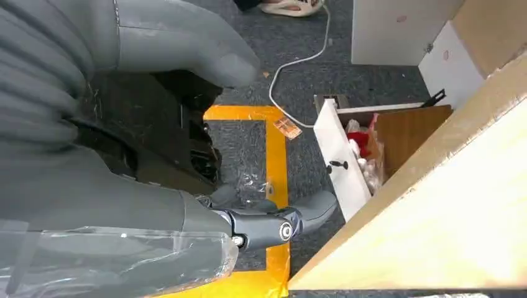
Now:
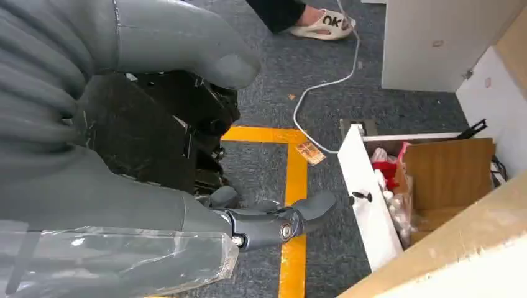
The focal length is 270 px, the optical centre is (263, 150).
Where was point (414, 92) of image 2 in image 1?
[381, 66]
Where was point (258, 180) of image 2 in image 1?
[238, 157]
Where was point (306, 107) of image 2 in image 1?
[280, 84]
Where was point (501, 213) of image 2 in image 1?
[463, 122]
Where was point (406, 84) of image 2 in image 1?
[374, 59]
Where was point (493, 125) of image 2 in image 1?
[451, 95]
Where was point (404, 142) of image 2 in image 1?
[375, 113]
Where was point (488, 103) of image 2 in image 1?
[446, 75]
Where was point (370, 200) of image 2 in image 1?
[346, 168]
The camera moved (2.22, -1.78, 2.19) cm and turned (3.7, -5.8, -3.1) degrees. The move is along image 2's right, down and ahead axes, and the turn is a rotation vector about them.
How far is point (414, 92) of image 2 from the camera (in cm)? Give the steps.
Match in image 1: (381, 66)
Lens distortion: small
Without the rotation = (381, 66) rotated by (-3.7, 5.8, 3.1) degrees = (417, 88)
Shift in y = 88 − 92 = -4 px, too small to triangulate
Depth ≈ 112.4 cm
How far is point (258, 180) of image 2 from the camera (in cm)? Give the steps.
Match in image 1: (238, 157)
Lens distortion: small
Without the rotation = (238, 157) rotated by (-3.7, 5.8, 3.1) degrees = (265, 174)
Shift in x = 265 − 258 = 7 px, too small to triangulate
Depth ≈ 81.9 cm
